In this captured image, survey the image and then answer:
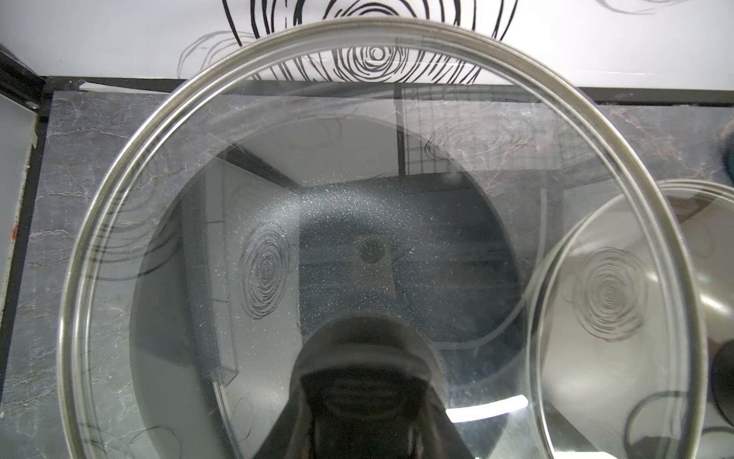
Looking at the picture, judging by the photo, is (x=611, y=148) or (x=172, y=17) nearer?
(x=611, y=148)

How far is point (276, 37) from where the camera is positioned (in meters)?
0.122

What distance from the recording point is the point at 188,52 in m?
0.306

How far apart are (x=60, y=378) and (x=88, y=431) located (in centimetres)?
3.0

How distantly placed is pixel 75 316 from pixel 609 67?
0.585 meters

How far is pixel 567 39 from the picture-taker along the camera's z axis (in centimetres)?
31.3

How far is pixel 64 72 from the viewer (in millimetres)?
321

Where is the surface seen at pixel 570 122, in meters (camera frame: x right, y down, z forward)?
(0.100, -0.050, 0.125)

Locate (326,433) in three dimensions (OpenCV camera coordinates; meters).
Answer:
(-0.012, 0.057, 0.077)

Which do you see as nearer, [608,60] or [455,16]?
[455,16]

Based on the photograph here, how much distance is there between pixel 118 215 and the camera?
144mm

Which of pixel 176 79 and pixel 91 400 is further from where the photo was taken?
pixel 176 79

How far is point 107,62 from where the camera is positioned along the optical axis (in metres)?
0.313

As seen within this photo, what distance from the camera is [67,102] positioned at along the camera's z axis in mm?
300

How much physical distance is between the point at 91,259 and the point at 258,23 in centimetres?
27.4

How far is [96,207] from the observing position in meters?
0.126

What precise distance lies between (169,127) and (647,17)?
48.2 centimetres
